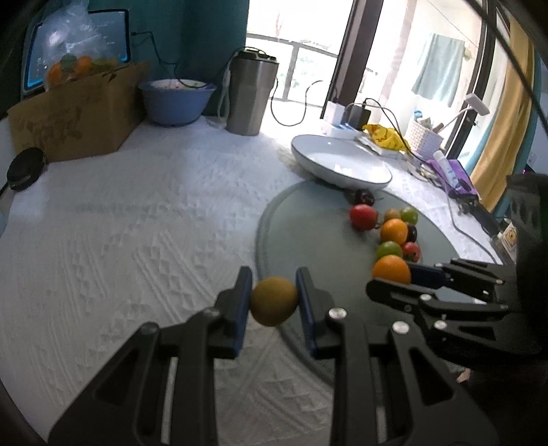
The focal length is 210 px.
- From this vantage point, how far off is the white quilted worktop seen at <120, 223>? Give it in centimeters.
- 16.7 cm
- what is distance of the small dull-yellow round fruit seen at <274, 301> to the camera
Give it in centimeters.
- 9.8 cm
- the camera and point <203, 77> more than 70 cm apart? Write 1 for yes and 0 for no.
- 0
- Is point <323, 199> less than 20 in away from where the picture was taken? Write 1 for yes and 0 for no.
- 1
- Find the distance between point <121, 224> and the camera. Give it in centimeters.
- 16.6 cm
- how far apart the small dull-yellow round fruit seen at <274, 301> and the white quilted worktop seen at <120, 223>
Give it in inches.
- 6.7 in
